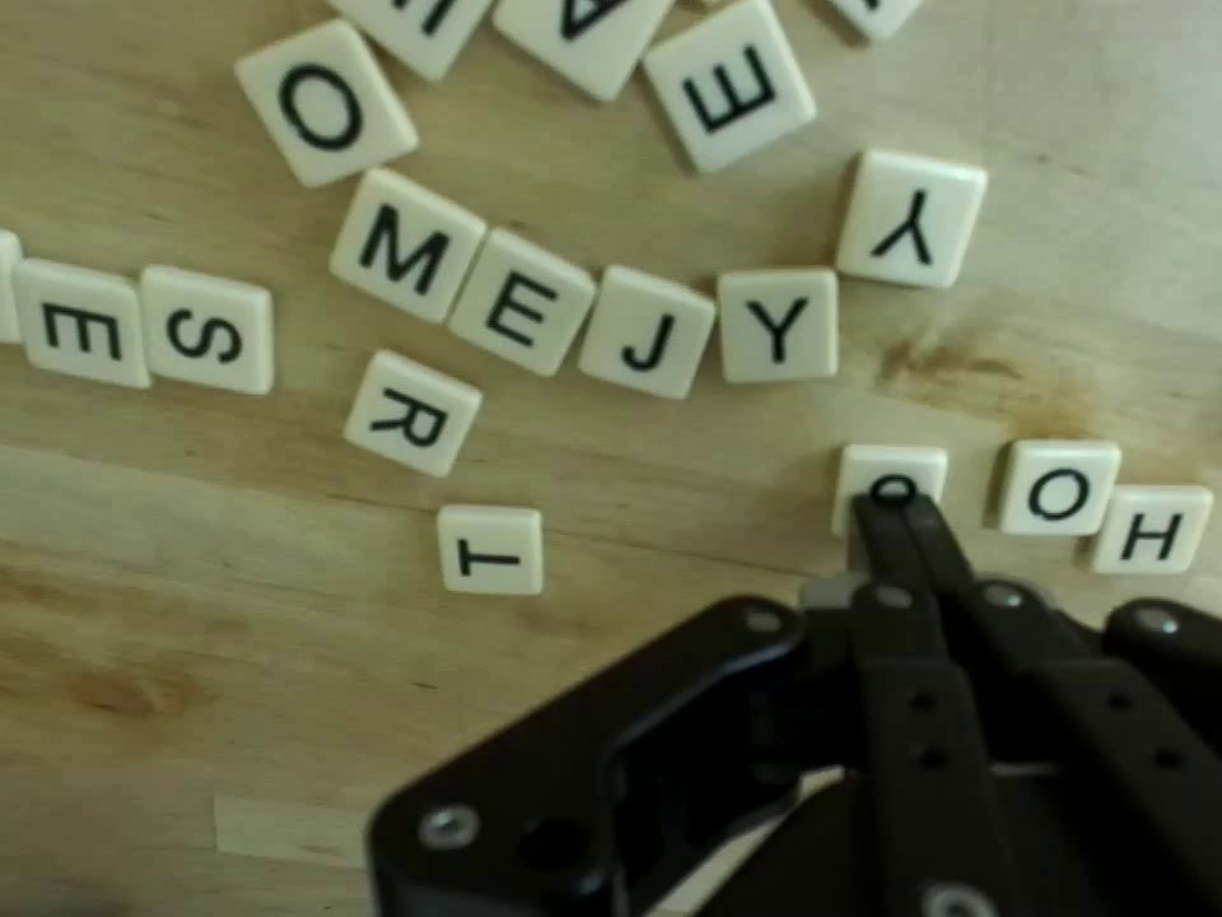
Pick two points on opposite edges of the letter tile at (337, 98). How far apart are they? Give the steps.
Physical span ≈ 1.9 cm
Edges: (270, 132), (384, 75)
Span in the image = √((384 − 270)² + (132 − 75)²) = 127 px
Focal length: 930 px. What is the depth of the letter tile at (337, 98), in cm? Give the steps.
Distance = focal length × physical span / span in the image = 930 × 1.9 / 127 = 13.9 cm
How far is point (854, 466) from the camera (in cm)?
16.9
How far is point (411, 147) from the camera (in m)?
0.13
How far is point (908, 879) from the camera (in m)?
0.07
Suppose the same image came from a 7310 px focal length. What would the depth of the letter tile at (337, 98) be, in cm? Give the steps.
Distance = focal length × physical span / span in the image = 7310 × 1.9 / 127 = 109.4 cm
